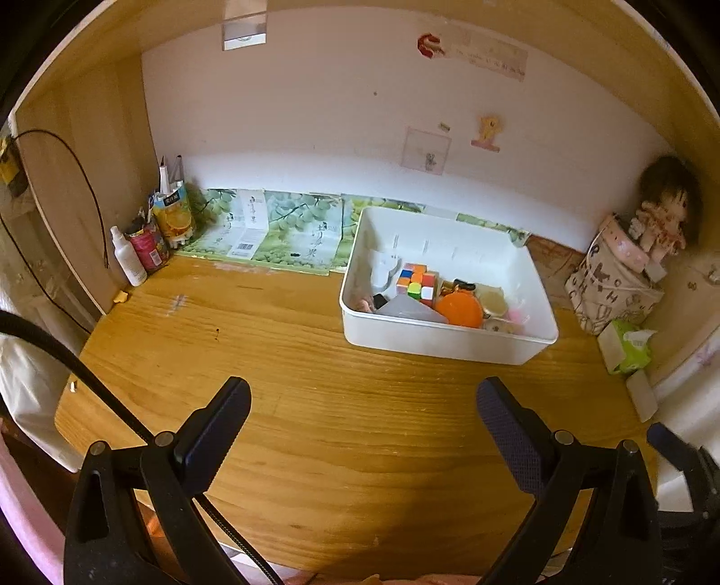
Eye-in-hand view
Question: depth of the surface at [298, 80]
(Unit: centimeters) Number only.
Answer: 31.8

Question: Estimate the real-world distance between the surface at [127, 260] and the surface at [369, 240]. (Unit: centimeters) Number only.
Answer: 47.7

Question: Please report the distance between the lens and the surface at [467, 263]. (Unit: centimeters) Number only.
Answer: 52.1

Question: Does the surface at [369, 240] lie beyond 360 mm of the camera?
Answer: Yes.

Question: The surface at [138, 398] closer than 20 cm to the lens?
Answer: No.

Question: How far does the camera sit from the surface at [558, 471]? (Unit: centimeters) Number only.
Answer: 4.9

